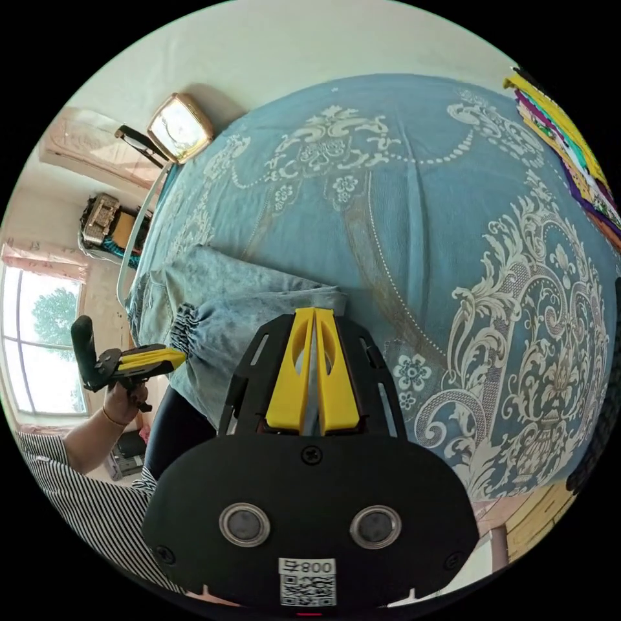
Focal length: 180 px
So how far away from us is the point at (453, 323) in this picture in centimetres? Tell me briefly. 15.9 centimetres from the camera.
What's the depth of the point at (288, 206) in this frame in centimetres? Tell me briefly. Close to 27.8 centimetres.
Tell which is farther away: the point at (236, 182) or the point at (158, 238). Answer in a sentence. The point at (158, 238) lies farther out.
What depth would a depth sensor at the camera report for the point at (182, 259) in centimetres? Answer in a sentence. I'd say 35.5 centimetres.
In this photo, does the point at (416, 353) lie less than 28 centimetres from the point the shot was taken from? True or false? true
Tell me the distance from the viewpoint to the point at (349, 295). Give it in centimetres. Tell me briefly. Roughly 21.3 centimetres.
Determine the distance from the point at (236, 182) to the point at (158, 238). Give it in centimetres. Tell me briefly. Straight line: 54.9 centimetres.
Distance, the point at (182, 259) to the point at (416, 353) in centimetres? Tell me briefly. Approximately 49.0 centimetres.
